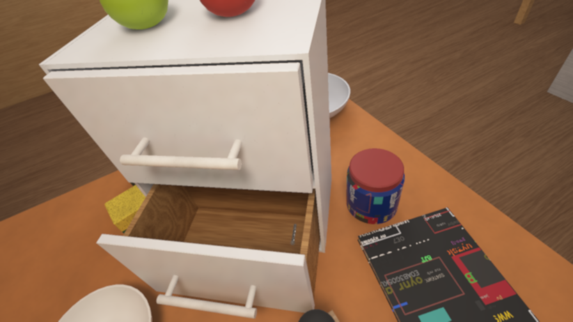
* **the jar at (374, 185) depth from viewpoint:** 16.8 inches
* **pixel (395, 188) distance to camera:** 17.3 inches
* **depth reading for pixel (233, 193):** 19.9 inches
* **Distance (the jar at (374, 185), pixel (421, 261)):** 5.2 inches
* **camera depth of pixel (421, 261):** 17.1 inches
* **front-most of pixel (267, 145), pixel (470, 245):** Pixel (267, 145)
